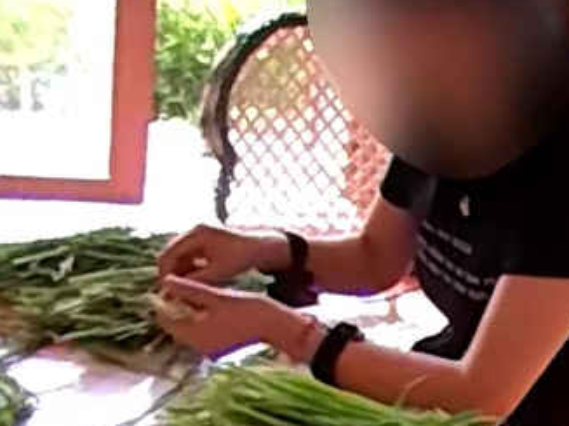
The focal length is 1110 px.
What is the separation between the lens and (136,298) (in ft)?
3.760

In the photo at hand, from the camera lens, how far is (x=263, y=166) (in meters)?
2.337

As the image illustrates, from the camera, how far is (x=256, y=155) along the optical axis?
2.322m

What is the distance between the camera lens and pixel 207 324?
1.069m

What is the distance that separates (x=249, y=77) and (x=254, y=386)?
60.25 inches

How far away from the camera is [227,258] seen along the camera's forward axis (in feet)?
3.927

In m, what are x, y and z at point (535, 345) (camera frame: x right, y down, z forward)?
(0.233, 0.124, 1.015)

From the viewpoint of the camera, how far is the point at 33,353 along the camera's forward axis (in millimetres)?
1117

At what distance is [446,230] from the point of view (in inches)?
44.40

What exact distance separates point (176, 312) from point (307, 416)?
1.083 feet

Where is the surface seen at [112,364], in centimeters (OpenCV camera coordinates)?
(-16.0, 14.6, 111.7)

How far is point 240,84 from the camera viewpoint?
2.239 m

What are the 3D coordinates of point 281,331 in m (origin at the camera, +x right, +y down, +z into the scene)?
(-0.001, 0.112, 1.069)

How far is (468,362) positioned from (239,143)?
1375mm

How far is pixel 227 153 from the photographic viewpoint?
2.359 m

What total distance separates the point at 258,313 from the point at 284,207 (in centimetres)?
136.2
